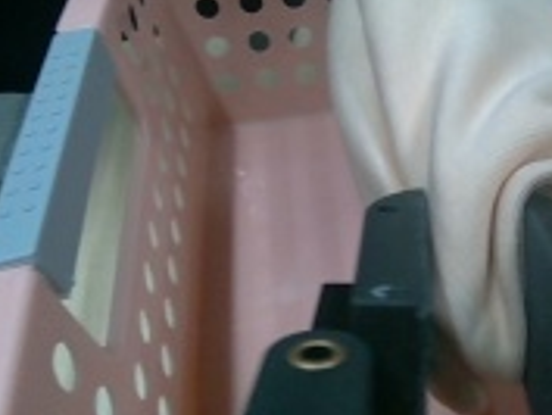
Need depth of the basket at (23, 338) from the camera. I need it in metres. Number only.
0.118

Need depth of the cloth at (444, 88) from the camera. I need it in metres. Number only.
0.112

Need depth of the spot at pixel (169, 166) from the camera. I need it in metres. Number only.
0.221

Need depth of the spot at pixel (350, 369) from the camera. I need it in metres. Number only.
0.065

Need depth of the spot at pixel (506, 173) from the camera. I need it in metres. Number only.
0.098

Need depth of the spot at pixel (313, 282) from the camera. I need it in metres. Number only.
0.219

